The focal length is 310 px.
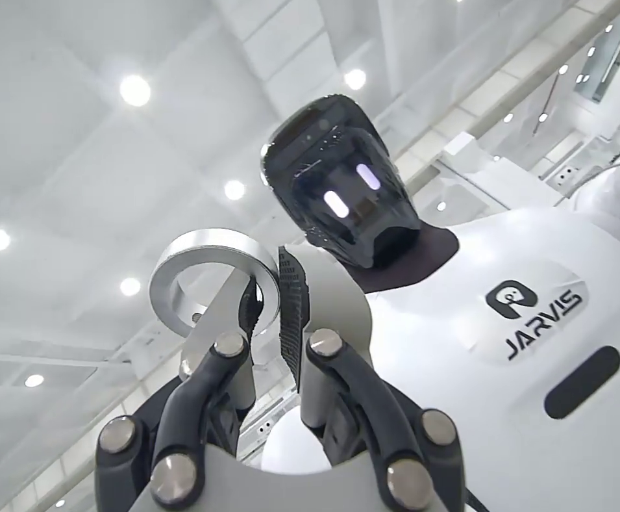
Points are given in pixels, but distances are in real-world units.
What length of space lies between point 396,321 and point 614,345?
0.164 m

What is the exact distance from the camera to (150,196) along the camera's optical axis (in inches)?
125.36

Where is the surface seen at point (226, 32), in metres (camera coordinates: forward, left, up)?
(2.570, 0.696, 1.832)

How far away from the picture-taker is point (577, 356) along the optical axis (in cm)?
21.5

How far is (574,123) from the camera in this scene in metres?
5.136

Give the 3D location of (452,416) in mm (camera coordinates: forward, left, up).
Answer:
(228, -106, -121)

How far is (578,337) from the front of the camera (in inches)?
8.50

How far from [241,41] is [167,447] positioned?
10.595 feet

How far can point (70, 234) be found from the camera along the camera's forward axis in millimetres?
2978

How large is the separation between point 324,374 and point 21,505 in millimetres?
7598

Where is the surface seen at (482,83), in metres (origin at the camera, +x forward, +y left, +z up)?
(4.416, -2.395, 2.407)

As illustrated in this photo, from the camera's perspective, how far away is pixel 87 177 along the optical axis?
108.06 inches

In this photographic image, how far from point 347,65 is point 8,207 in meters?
3.493

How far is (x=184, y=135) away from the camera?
2.949 meters

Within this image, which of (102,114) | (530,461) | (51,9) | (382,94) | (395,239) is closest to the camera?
(530,461)

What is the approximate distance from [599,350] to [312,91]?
359.9 centimetres

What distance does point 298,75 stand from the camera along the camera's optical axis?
3133mm

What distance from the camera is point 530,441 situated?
212mm

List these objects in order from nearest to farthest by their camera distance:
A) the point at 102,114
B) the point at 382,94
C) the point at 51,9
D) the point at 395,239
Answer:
the point at 395,239 < the point at 51,9 < the point at 102,114 < the point at 382,94

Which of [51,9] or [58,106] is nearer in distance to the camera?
[51,9]

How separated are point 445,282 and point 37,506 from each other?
24.044ft

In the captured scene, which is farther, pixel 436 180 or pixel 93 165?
pixel 436 180

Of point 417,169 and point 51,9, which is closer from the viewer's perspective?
point 51,9
